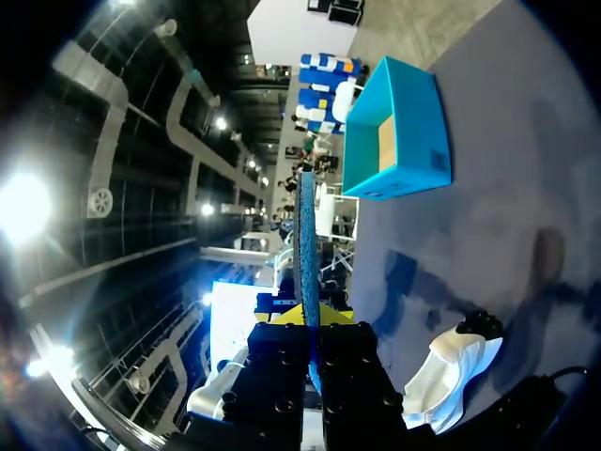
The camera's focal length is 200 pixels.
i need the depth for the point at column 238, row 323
1722 mm
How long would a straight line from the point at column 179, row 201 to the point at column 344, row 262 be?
4960 mm
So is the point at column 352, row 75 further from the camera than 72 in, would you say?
yes
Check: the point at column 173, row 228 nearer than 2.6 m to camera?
no
